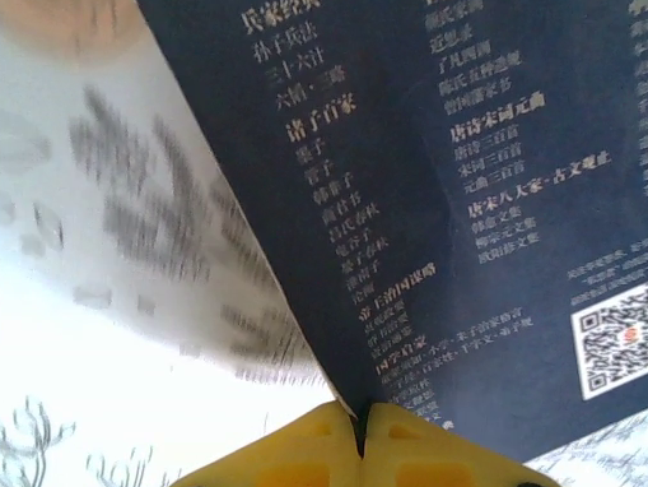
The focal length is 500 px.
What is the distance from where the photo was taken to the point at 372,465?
67 millimetres

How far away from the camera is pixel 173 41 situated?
0.240 feet

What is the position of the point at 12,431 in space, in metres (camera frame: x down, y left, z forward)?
(0.037, 0.061, 0.099)

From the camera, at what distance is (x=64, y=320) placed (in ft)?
0.30

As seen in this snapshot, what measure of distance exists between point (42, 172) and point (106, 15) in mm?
27

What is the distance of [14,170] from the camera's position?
0.265ft

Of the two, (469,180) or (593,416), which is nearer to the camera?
(469,180)

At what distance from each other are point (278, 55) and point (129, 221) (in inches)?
1.49

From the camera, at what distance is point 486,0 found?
7.3 cm

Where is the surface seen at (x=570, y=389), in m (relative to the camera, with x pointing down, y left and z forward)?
(0.032, -0.054, 0.104)

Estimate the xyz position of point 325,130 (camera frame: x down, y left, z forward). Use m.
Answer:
(-0.018, 0.000, 0.078)

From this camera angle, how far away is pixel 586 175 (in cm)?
8.5

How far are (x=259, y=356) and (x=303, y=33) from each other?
6.1 cm

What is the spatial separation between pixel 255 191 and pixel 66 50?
0.03 m

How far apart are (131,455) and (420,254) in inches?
2.93

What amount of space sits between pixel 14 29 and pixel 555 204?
0.295 feet

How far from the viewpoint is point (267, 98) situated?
76 millimetres

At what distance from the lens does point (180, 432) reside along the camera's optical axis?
0.10m

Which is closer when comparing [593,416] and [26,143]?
[26,143]

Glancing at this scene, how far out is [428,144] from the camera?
80 millimetres
